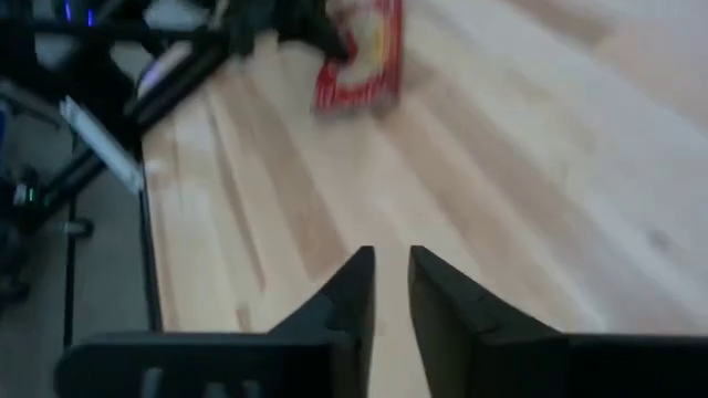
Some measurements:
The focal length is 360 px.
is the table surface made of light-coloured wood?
yes, it looks like it

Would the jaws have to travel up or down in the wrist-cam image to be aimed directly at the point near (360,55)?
Camera frame says up.

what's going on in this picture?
a blurry view over a light wooden tabletop, with dark gripper fingers in front and a red packet-like item near a black robotic-looking arm at the top.

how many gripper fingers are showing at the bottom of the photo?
two

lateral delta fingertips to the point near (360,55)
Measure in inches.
It's 0.3 inches to the left.

